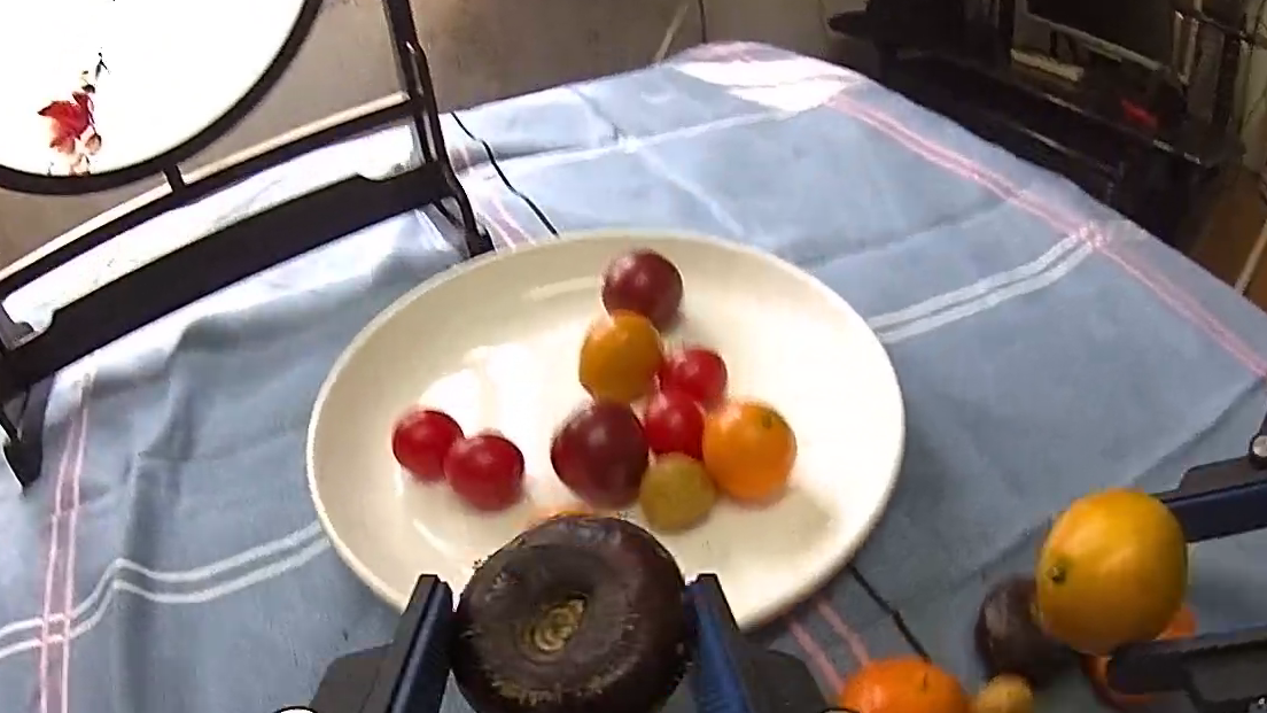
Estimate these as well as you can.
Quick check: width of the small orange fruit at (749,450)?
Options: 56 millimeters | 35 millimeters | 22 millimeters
35 millimeters
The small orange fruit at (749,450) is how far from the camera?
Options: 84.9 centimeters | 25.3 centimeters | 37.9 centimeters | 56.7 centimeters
25.3 centimeters
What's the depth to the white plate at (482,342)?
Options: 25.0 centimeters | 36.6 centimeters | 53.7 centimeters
36.6 centimeters
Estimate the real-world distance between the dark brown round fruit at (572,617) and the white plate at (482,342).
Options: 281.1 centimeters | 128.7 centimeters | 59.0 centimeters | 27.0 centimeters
27.0 centimeters
